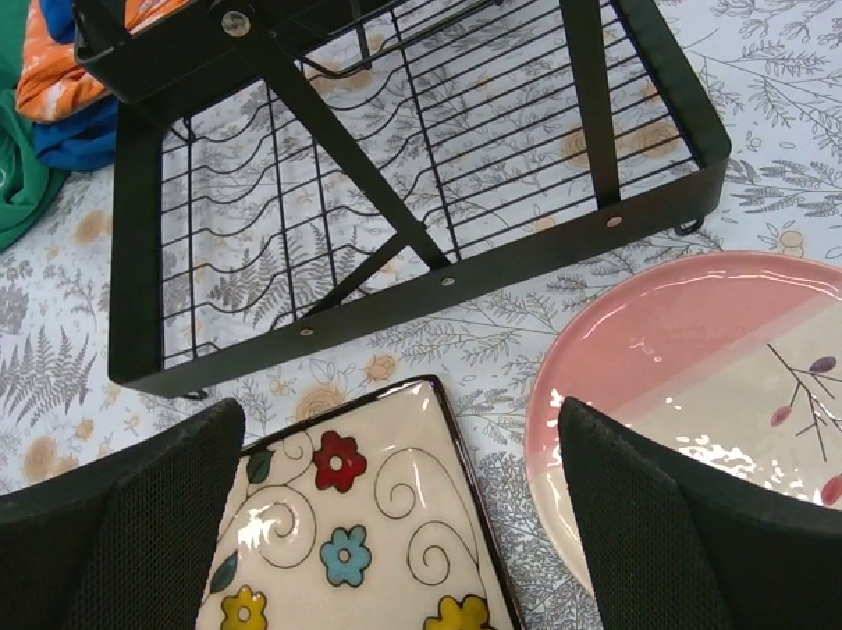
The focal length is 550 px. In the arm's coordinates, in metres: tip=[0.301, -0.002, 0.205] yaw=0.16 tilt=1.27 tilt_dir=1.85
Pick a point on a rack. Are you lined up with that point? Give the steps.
Rack: at (318, 194)
Spot straight below the gripper: (525, 484)
Offset right in the picture: about -0.148 m
Offset up in the picture: about 0.236 m
Picture right, in the arm's axes = (cos(yaw), sin(yaw)) = (cos(0.16), sin(0.16)) = (0.987, 0.159)
Picture up, in the arm's axes = (-sin(yaw), cos(yaw)) = (-0.159, 0.987)
Move = offset right * picture right + offset up * picture up = -0.148 * (0.987, 0.159) + 0.236 * (-0.159, 0.987) = (-0.184, 0.209) m
Goal = tip + move = (0.301, -0.002) + (-0.184, 0.209) = (0.117, 0.207) m
Length of the move = sqrt((-0.184)^2 + 0.209^2) = 0.278 m
Lined up (within 0.02 m)? 0.278 >= 0.02, so no
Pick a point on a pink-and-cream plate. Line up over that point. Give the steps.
Pink-and-cream plate: at (714, 353)
Spot straight below the gripper: (525, 484)
Offset right in the picture: about 0.108 m
Offset up in the picture: about 0.064 m
Picture right, in the arm's axes = (cos(yaw), sin(yaw)) = (cos(0.16), sin(0.16)) = (0.987, 0.159)
Picture up, in the arm's axes = (-sin(yaw), cos(yaw)) = (-0.159, 0.987)
Move = offset right * picture right + offset up * picture up = 0.108 * (0.987, 0.159) + 0.064 * (-0.159, 0.987) = (0.096, 0.080) m
Goal = tip + move = (0.301, -0.002) + (0.096, 0.080) = (0.397, 0.078) m
Length of the move = sqrt(0.096^2 + 0.080^2) = 0.125 m
Lined up to begin with (within 0.02 m)? 0.125 >= 0.02, so no
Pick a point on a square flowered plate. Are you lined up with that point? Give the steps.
Square flowered plate: at (358, 556)
Spot straight below the gripper: (525, 484)
Offset right in the picture: about -0.104 m
Offset up in the picture: about -0.038 m
Picture right, in the arm's axes = (cos(yaw), sin(yaw)) = (cos(0.16), sin(0.16)) = (0.987, 0.159)
Picture up, in the arm's axes = (-sin(yaw), cos(yaw)) = (-0.159, 0.987)
Move = offset right * picture right + offset up * picture up = -0.104 * (0.987, 0.159) + (-0.038) * (-0.159, 0.987) = (-0.097, -0.054) m
Goal = tip + move = (0.301, -0.002) + (-0.097, -0.054) = (0.204, -0.056) m
Length of the move = sqrt((-0.097)^2 + (-0.054)^2) = 0.111 m
Lined up (within 0.02 m)? 0.111 >= 0.02, so no
